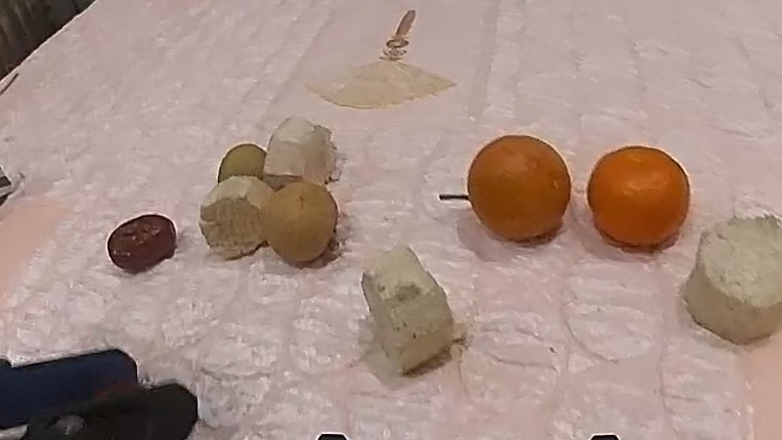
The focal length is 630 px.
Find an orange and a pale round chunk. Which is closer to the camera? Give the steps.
Orange: pixel (637, 188), depth ≈ 18.3 cm
Pale round chunk: pixel (745, 275), depth ≈ 15.9 cm
Comparison: 15.9 < 18.3
Closer to the camera: pale round chunk
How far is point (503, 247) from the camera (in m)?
0.206
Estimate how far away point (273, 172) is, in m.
0.227
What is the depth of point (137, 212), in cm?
25.8
